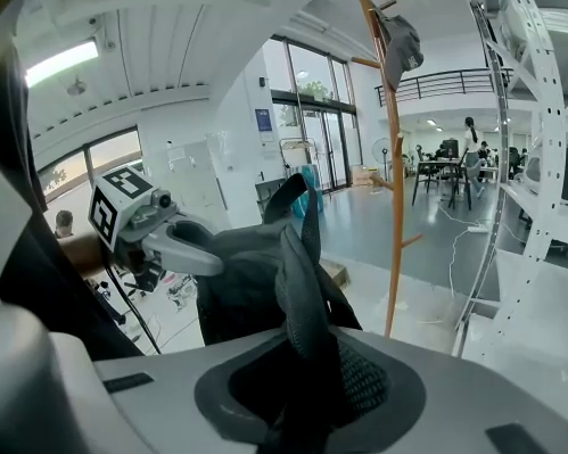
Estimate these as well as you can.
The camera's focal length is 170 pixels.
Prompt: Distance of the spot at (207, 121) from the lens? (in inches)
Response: About 101.7 in.

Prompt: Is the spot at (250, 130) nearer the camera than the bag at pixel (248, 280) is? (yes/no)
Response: No.

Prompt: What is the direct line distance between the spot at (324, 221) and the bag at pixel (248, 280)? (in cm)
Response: About 263.0 cm.

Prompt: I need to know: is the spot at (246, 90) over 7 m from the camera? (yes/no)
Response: No.

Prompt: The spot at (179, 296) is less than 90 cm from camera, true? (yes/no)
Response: No.

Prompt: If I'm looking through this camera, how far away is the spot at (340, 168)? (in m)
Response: About 4.854 m.

